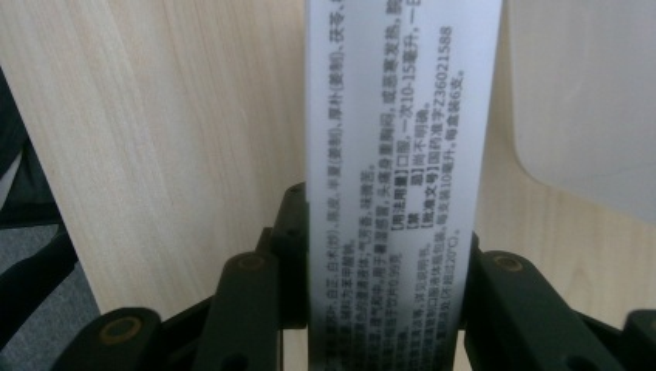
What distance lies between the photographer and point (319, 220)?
61 millimetres

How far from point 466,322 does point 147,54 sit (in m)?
0.155

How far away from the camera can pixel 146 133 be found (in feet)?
0.501

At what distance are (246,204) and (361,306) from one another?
0.111 metres

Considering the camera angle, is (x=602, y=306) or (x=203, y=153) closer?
(x=203, y=153)

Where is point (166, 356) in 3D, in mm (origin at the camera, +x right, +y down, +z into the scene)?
(-30, 32, 62)

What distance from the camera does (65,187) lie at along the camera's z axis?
157 millimetres

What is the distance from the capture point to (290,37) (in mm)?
145

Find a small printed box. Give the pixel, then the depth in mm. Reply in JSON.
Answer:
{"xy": [398, 172], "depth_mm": 57}

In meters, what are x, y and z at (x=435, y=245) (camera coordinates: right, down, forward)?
(0.020, 0.011, 0.062)

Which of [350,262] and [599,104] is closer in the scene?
[350,262]

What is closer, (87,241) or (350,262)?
(350,262)

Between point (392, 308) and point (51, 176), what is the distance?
169 mm

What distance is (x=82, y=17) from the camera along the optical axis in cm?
13.8

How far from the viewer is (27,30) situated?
13.8 centimetres

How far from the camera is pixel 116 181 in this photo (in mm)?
158

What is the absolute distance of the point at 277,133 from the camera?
157 millimetres

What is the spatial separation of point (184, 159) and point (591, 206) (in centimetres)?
21.0
